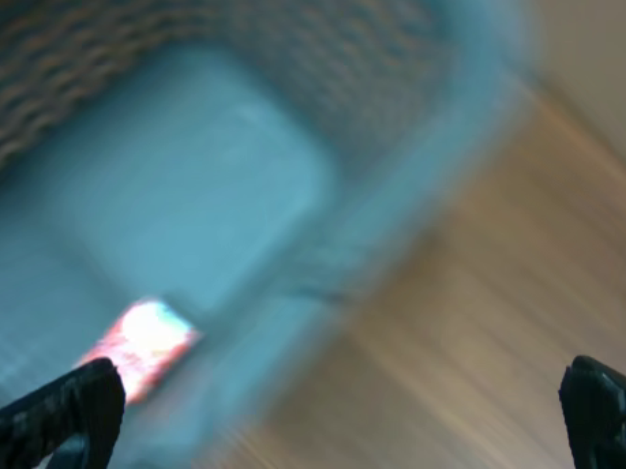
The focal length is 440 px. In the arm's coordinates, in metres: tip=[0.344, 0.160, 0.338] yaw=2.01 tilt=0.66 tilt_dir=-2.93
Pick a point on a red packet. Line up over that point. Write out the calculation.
Red packet: pixel (150, 337)
Where the gripper would land: (298, 341)
Gap right in the picture ≈ -0.113 m
Gap up in the picture ≈ -0.010 m
Picture right, in the arm's axes = (cos(yaw), sin(yaw)) = (cos(2.01), sin(2.01)) = (-0.425, 0.905)
Picture up, in the arm's axes = (-sin(yaw), cos(yaw)) = (-0.905, -0.425)
Move = gap right · picture right + gap up · picture up = -0.113 · (-0.425, 0.905) + (-0.010) · (-0.905, -0.425) = (0.057, -0.098) m
Goal = tip + move = (0.344, 0.160) + (0.057, -0.098) = (0.401, 0.062) m
Length of the move = √(0.057² + (-0.098)²) = 0.113 m
Lined up already (within 0.02 m)? 0.113 ≥ 0.02, so no
